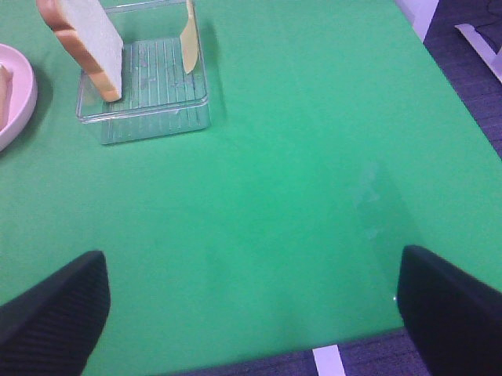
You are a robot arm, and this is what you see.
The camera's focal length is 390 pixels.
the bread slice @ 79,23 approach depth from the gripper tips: 32.1 cm
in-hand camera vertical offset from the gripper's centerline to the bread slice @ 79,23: 7.3 cm up
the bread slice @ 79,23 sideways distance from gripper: 16.3 cm to the left
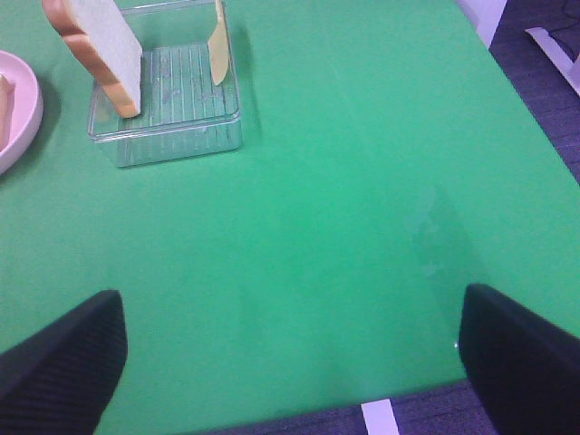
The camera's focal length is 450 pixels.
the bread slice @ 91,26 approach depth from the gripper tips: 32.1 cm
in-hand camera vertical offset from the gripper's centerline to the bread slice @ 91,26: 7.3 cm up
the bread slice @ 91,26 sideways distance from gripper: 16.3 cm to the left
